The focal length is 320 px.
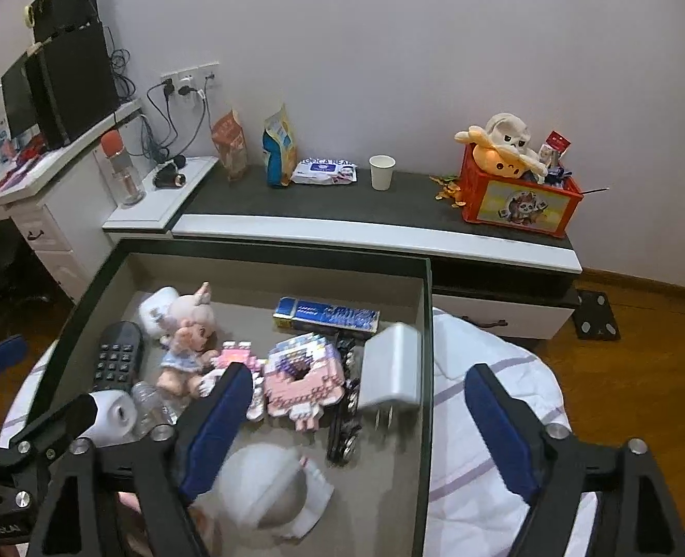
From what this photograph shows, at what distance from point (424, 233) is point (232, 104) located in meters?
0.741

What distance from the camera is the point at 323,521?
0.155 m

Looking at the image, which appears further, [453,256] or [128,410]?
[453,256]

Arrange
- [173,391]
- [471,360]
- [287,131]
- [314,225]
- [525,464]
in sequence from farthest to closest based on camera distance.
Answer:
[287,131] → [314,225] → [471,360] → [173,391] → [525,464]

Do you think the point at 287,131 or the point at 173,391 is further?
the point at 287,131

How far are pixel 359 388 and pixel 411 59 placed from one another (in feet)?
2.881

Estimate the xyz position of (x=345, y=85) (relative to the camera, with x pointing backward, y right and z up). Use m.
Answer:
(-0.816, 0.003, 0.565)

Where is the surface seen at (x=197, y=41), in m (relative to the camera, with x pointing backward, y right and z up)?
(-0.724, -0.466, 0.747)

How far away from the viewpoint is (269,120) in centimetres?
80.1

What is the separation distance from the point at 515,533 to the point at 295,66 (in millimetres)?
1055

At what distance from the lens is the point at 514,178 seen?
695 mm

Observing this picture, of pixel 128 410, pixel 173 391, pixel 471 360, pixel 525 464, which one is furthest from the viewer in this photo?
pixel 471 360

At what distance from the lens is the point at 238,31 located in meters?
0.704

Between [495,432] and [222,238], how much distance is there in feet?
2.788

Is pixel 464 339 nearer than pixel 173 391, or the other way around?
pixel 173 391

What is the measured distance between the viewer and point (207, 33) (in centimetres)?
70.7

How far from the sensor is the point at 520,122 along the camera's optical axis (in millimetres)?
617

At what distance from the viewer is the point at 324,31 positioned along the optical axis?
2.280 feet

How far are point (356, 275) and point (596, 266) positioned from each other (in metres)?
1.452

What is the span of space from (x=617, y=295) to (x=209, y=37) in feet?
6.467

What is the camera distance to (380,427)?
195 mm

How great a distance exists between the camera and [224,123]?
0.867 meters

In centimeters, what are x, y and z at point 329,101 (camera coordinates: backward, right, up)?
(-86.1, -4.4, 53.5)
